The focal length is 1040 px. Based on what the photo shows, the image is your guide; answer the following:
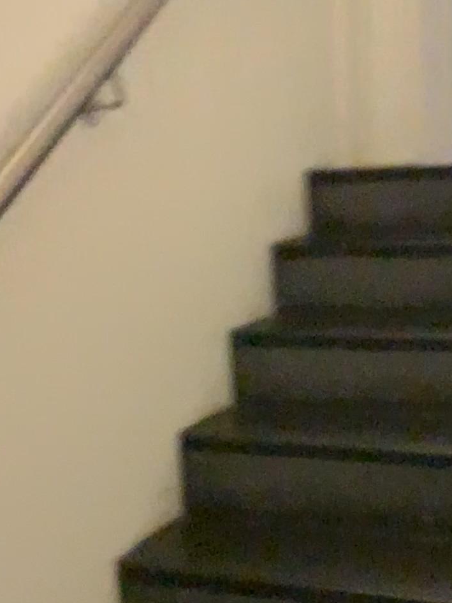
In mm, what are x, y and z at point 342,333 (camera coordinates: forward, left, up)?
(2345, -265, -72)

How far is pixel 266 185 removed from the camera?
8.73 ft

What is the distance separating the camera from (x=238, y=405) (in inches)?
89.6

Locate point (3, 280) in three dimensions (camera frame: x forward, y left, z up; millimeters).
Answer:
(1576, 333, 30)

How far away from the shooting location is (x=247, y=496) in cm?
200

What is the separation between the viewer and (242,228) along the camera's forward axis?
252cm

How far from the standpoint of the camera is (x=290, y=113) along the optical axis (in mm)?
2827

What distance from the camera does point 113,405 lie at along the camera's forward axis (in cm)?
190

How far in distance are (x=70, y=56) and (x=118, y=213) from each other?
0.29 metres

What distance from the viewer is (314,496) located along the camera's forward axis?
6.40ft

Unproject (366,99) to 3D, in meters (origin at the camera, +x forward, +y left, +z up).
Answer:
(2.91, -0.39, 0.56)

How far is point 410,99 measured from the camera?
114 inches

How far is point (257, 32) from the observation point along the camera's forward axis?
2609 millimetres
